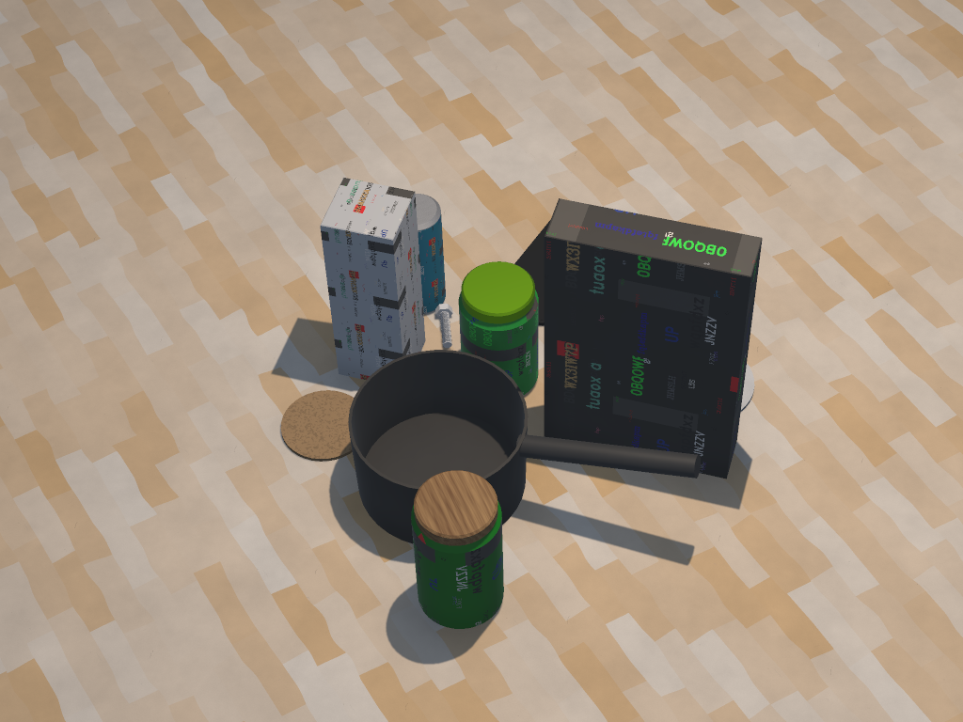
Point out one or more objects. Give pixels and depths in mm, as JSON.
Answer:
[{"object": "jar", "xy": [458, 549], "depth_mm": 1692}]

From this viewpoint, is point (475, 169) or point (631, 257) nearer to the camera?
point (631, 257)

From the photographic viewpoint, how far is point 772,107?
7.341 ft

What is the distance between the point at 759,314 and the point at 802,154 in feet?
0.82

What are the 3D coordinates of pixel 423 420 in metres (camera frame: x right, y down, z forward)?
(-0.058, 0.060, 1.947)

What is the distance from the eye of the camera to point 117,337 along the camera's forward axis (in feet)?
6.67

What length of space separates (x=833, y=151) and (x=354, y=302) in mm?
623

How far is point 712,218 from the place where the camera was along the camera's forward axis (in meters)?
2.12

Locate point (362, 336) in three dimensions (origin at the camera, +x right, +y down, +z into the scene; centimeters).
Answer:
(-11.9, -2.5, 193.4)

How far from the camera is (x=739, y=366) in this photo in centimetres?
176.5

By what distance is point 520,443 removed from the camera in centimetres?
181.1

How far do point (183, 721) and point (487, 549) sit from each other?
316 mm

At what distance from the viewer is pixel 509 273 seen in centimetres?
189.7

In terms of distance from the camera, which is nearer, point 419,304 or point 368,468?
point 368,468

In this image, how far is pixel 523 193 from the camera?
84.94 inches

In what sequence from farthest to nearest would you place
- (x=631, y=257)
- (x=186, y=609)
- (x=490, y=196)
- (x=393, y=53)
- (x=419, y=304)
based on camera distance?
1. (x=393, y=53)
2. (x=490, y=196)
3. (x=419, y=304)
4. (x=186, y=609)
5. (x=631, y=257)

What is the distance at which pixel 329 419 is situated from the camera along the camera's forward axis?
1.95 metres

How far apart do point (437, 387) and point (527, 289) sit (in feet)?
0.45
